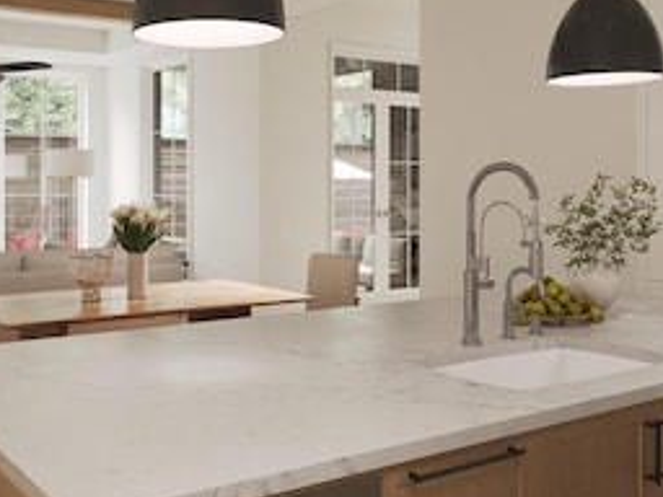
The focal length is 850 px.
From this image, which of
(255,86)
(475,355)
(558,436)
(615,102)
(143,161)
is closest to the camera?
(558,436)

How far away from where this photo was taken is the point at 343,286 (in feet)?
15.9

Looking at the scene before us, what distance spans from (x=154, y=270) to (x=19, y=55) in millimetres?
4090

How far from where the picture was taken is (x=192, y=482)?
3.98ft

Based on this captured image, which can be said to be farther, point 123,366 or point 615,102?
point 615,102

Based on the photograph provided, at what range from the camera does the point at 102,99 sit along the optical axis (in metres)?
8.85

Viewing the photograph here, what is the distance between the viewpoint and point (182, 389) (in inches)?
68.0

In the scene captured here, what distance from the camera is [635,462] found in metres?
1.94

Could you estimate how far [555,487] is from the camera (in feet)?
5.78

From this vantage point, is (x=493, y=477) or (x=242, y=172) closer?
(x=493, y=477)

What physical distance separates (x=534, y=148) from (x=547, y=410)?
3407mm

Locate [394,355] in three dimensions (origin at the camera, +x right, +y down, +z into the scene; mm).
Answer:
(143, 257, 2143)

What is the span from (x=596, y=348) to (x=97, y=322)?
2046mm

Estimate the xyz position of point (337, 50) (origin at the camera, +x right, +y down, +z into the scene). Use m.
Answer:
(0.04, -1.63, 6.98)

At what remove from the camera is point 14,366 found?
187 cm

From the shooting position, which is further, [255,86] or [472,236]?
[255,86]

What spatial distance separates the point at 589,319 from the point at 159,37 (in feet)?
5.11

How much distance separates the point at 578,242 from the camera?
2.95m

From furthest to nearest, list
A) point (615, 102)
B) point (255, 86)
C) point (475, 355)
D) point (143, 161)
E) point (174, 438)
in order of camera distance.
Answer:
point (143, 161) → point (255, 86) → point (615, 102) → point (475, 355) → point (174, 438)

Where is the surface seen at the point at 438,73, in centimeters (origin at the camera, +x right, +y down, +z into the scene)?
(65, -109, 539)

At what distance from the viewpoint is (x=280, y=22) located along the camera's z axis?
1.75 metres

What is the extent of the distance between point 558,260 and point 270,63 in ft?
9.17

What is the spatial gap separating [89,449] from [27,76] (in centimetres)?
781
